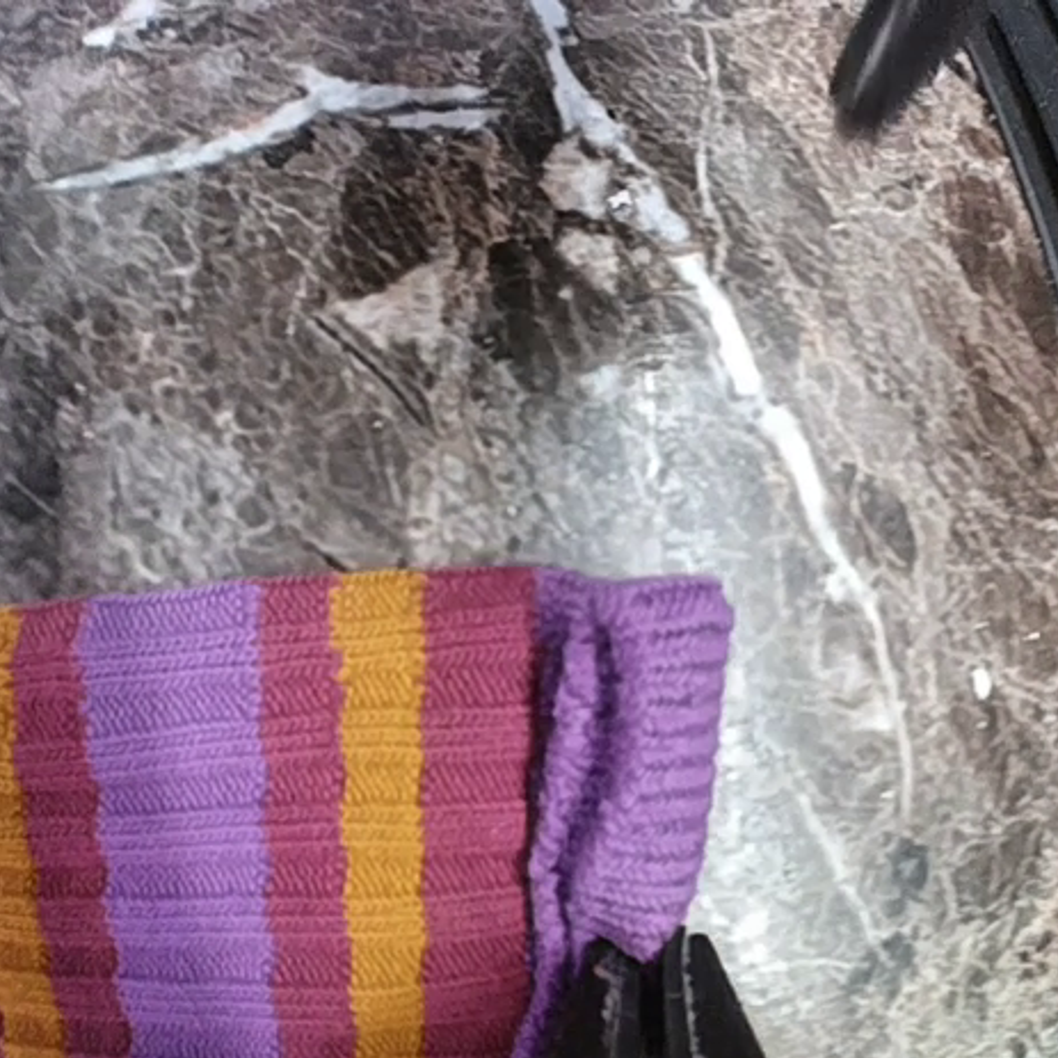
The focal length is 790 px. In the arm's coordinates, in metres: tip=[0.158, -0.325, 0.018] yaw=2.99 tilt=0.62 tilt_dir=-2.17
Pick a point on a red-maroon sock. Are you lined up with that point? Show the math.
Red-maroon sock: pixel (268, 835)
Spot straight below the gripper: (635, 945)
Error right in the image ≈ -0.047 m
Error up in the image ≈ 0.019 m
Image right, in the arm's axes = (cos(yaw), sin(yaw)) = (cos(2.99), sin(2.99)) = (-0.989, 0.151)
Image up, in the arm's axes = (-sin(yaw), cos(yaw)) = (-0.151, -0.989)
Move = error right · image right + error up · image up = -0.047 · (-0.989, 0.151) + 0.019 · (-0.151, -0.989) = (0.044, -0.026) m
Goal = tip + move = (0.158, -0.325) + (0.044, -0.026) = (0.202, -0.351) m
Distance to move = √(0.044² + (-0.026)²) = 0.051 m
Lined up (within 0.02 m)? 0.051 ≥ 0.02, so no
